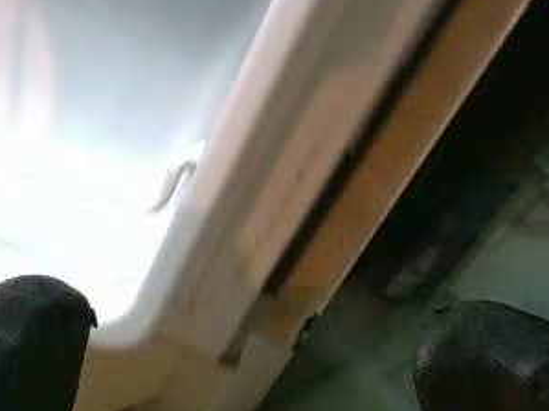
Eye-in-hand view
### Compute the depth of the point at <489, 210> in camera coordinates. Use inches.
38.6 inches

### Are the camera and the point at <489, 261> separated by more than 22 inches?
Yes

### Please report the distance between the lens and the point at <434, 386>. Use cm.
9.9 centimeters

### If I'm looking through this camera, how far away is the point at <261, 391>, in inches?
38.8 inches

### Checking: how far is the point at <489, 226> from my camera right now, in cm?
98.1 centimeters

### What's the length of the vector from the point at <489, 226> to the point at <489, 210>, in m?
0.021 meters

